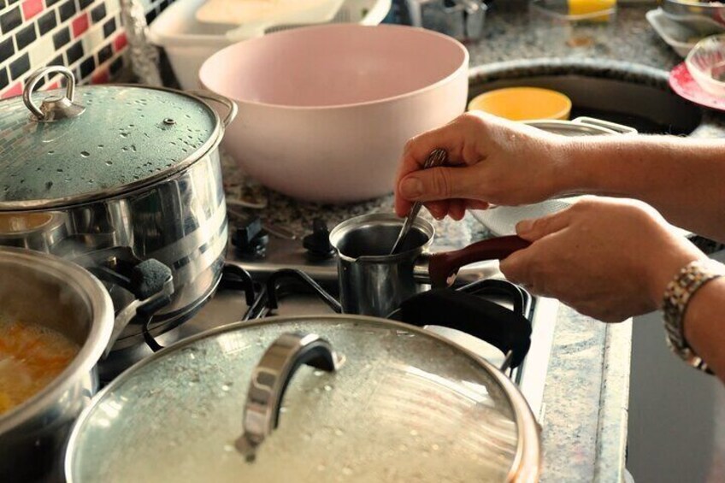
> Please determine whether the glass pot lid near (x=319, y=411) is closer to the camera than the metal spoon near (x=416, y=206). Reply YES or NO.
YES
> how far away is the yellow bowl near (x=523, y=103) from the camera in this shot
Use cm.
154 centimeters
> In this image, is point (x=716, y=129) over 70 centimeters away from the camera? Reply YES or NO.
YES
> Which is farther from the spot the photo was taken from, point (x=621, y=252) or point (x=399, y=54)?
point (x=399, y=54)
